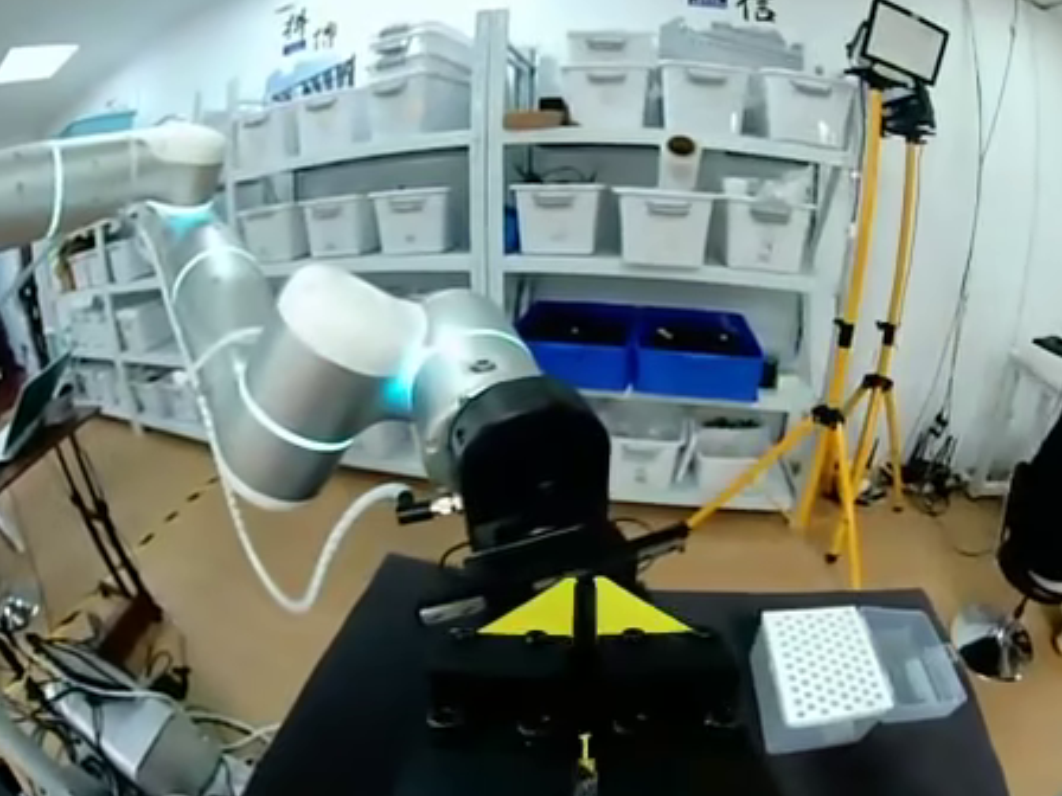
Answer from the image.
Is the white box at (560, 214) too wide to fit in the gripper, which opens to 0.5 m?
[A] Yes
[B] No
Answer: B
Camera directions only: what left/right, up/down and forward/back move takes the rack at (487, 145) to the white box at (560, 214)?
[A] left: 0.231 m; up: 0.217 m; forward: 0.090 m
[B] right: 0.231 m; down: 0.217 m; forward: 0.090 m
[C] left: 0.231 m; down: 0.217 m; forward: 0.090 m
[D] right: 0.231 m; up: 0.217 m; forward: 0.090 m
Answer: B
